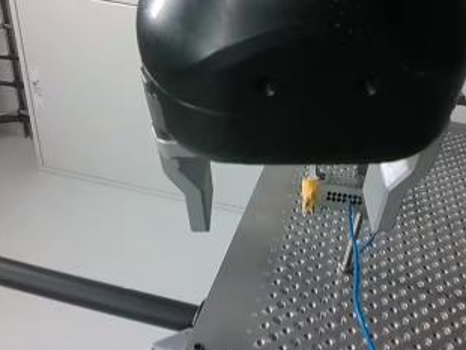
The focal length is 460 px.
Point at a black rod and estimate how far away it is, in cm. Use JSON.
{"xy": [59, 286], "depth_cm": 48.0}
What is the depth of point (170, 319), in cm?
46.6
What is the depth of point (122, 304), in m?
0.473
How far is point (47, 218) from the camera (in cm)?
159.1
